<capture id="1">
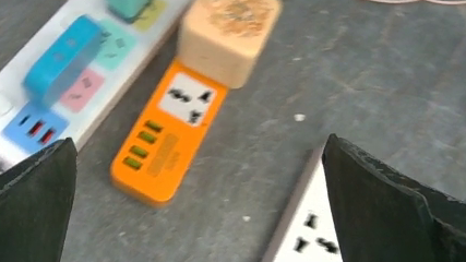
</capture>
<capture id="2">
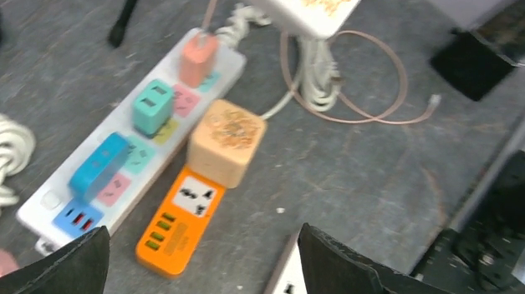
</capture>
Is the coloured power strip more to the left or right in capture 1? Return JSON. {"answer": "left"}
